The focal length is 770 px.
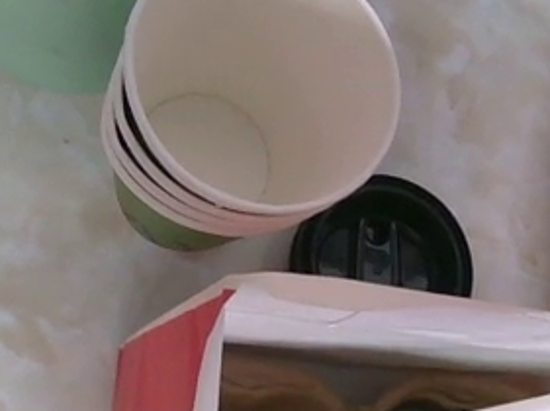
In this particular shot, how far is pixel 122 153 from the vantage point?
25.9cm

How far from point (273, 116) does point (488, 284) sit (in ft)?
0.556

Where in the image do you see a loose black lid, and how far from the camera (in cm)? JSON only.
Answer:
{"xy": [382, 235], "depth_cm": 38.5}

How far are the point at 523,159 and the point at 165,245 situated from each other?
0.712 ft

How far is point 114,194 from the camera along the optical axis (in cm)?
37.5

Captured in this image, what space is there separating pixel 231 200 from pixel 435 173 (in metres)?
0.222

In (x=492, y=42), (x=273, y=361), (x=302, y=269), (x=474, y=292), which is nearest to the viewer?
(x=273, y=361)

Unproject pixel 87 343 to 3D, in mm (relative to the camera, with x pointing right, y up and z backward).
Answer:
(-86, -63, -356)

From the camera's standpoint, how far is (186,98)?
13.50 inches

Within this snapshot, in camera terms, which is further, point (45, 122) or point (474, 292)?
point (474, 292)

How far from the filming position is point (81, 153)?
37.5cm

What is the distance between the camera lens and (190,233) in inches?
13.01

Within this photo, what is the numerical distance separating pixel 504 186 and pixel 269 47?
20.0 centimetres

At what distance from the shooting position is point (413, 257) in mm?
383

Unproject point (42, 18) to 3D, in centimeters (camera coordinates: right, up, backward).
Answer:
(-9.0, 7.2, -30.7)

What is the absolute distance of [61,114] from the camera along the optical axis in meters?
0.377

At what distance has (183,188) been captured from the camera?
24.1 cm

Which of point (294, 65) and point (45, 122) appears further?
point (45, 122)
